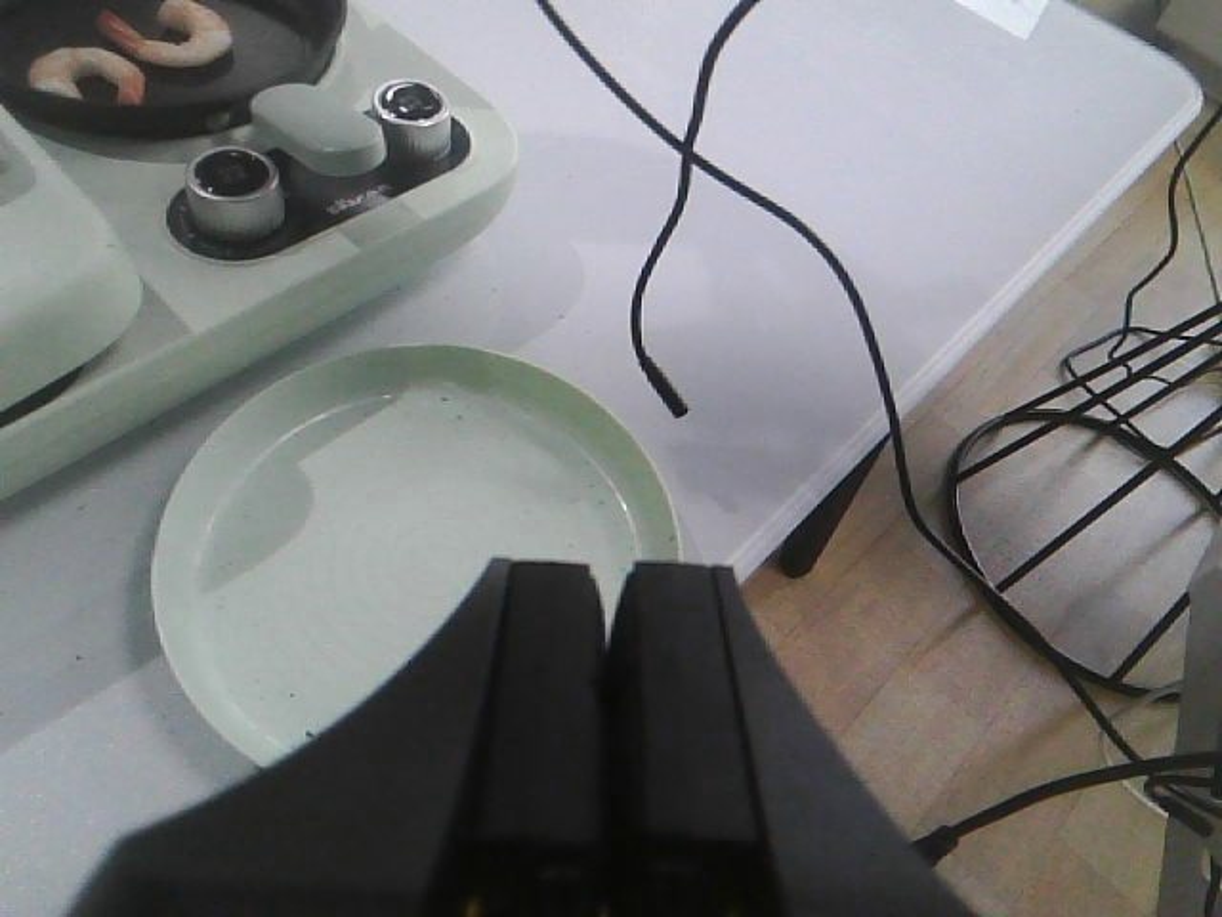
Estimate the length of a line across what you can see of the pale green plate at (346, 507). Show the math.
True size ~ 18.3 cm
Edge pixels: (156, 622), (617, 422)
Apparent size = sqrt((617 - 156)**2 + (622 - 422)**2) = 503 px
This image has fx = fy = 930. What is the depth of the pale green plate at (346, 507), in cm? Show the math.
Depth = focal length * true size / apparent size = 930 * 18.3 / 503 = 33.8 cm
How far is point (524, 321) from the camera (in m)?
0.443
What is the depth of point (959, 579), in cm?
132.9
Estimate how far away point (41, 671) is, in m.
0.311
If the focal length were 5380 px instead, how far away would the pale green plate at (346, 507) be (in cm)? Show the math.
Depth = focal length * true size / apparent size = 5380 * 18.3 / 503 = 195.7 cm
